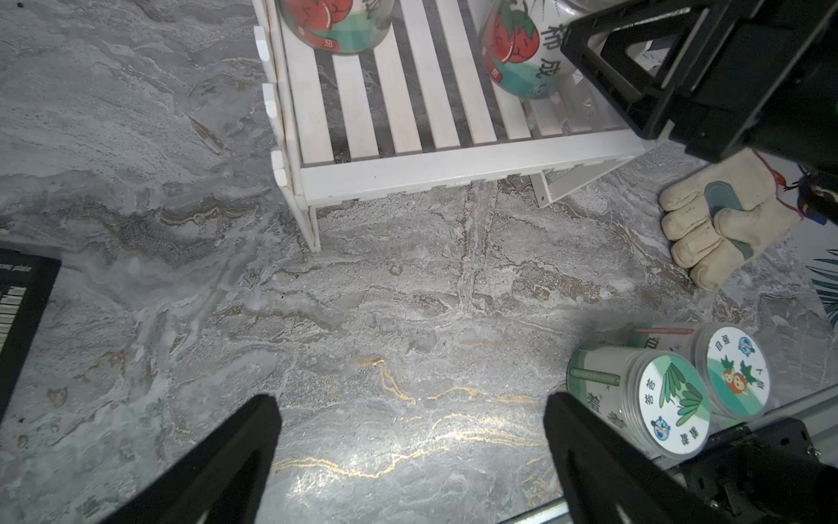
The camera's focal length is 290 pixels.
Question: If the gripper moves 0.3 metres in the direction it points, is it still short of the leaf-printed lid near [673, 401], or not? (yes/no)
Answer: No.

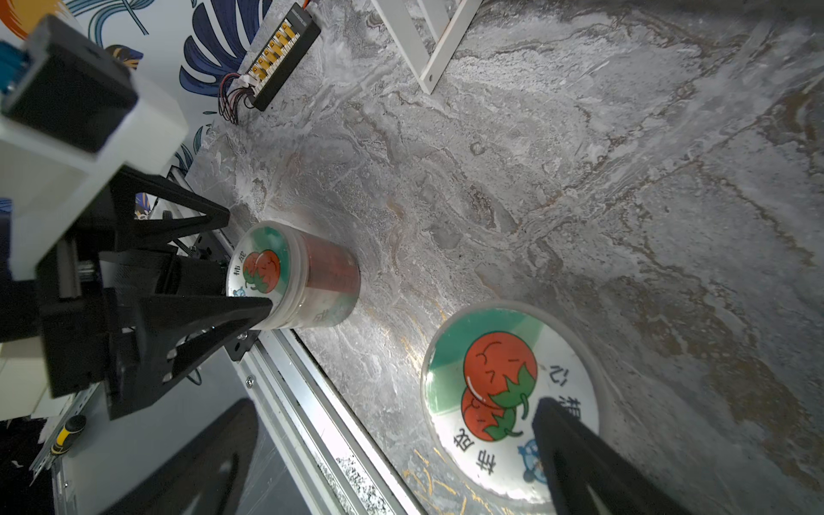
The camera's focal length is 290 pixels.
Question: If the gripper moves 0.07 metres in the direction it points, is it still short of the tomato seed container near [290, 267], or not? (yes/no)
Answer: Yes.

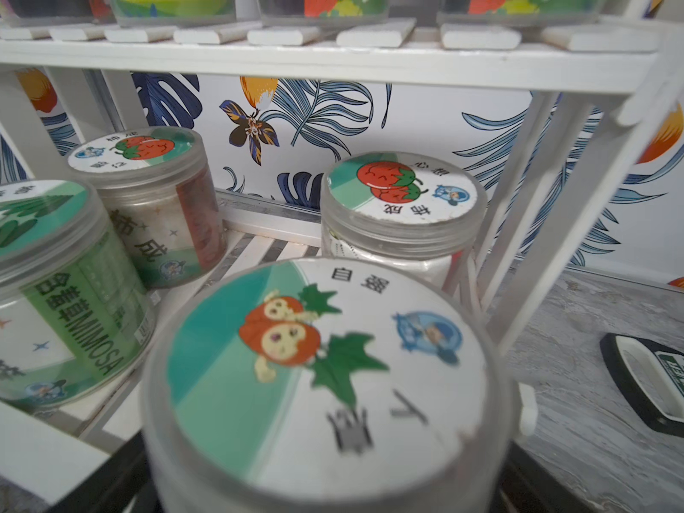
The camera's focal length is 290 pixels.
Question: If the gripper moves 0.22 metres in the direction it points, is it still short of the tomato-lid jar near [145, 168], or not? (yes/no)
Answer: No.

